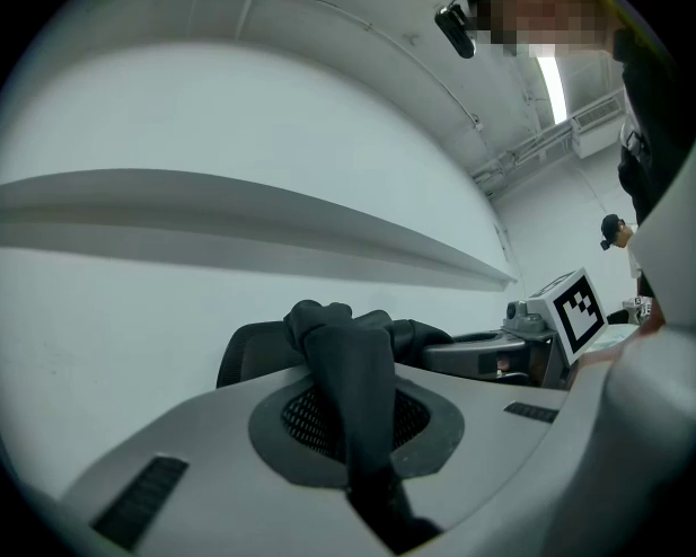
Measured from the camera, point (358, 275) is 0.569 metres away.
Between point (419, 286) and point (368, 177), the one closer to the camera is point (368, 177).
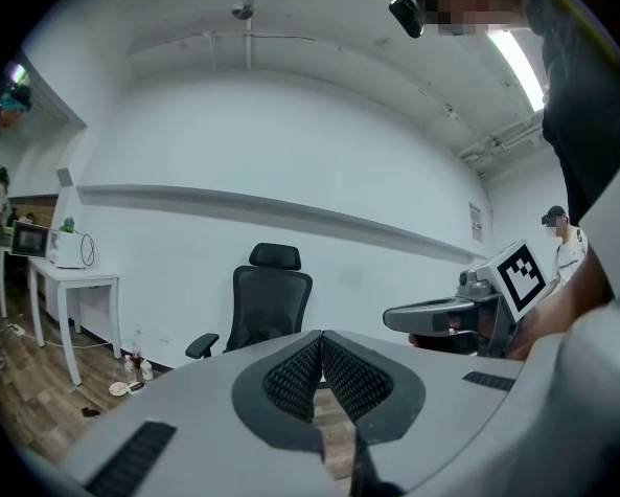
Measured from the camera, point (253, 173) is 1.003 metres away.
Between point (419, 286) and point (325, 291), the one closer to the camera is point (325, 291).
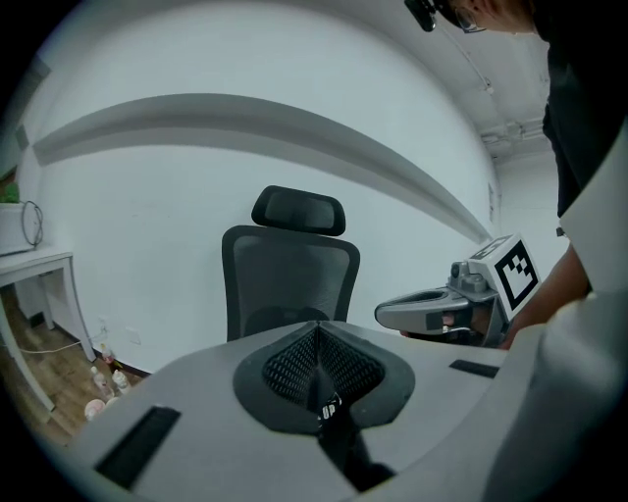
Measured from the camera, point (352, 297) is 0.738 metres away.
